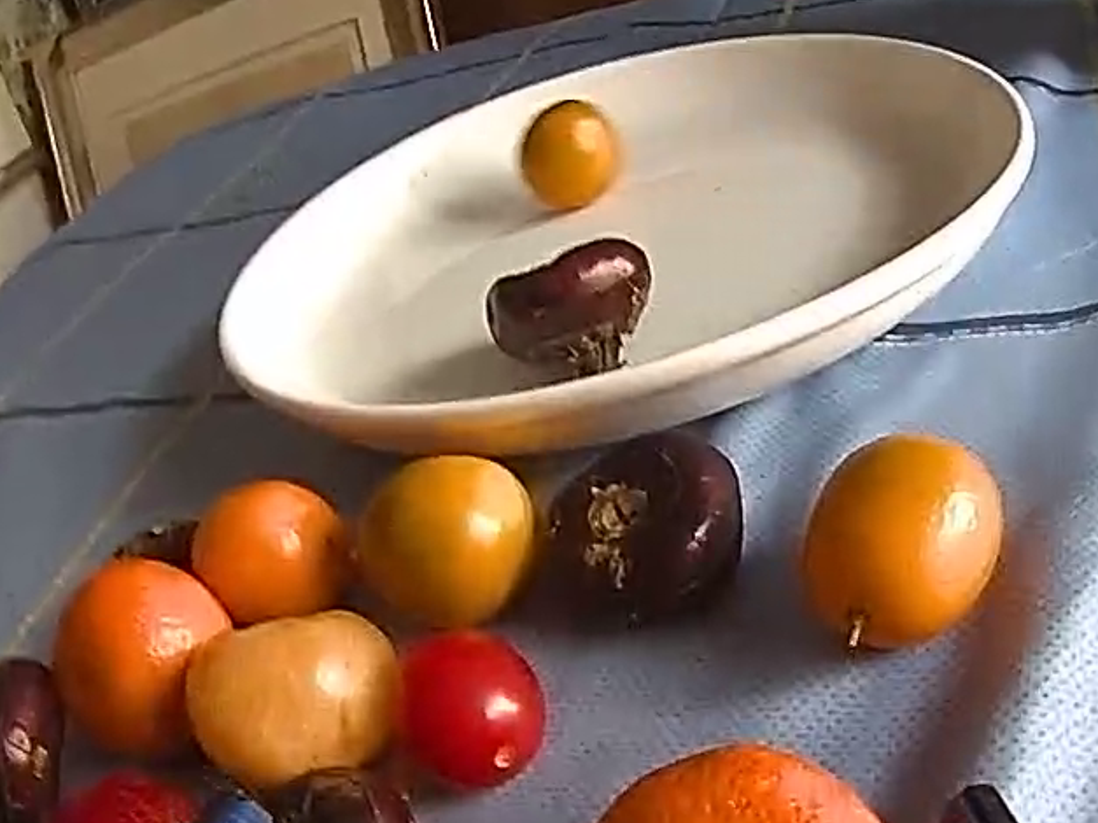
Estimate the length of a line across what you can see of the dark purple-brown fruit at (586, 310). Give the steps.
True span: about 4.3 cm
Edges: (498, 349), (650, 282)
Apparent span = sqrt((650 - 498)^2 + (349 - 282)^2) = 166 px
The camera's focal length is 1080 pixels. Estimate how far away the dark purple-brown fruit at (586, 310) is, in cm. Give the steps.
Distance from the camera = focal length * true span / apparent span = 1080 * 4.3 / 166 = 28.0 cm
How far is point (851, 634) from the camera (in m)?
0.19
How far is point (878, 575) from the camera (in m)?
0.18
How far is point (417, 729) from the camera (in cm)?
19.3
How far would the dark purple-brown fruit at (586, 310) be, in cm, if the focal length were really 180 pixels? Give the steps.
Distance from the camera = focal length * true span / apparent span = 180 * 4.3 / 166 = 4.7 cm
